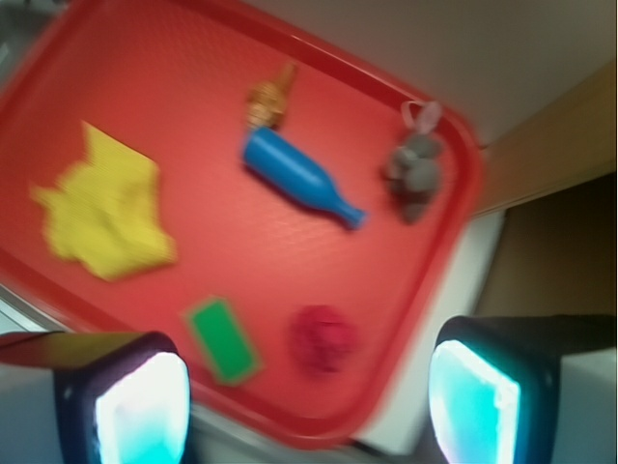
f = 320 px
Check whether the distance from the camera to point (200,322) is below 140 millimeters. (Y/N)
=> N.
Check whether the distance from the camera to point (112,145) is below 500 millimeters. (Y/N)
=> Y.
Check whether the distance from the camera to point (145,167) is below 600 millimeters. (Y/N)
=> Y.
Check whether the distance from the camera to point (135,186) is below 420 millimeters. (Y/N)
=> Y.
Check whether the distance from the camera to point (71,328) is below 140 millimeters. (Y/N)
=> N.
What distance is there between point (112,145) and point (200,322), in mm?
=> 170
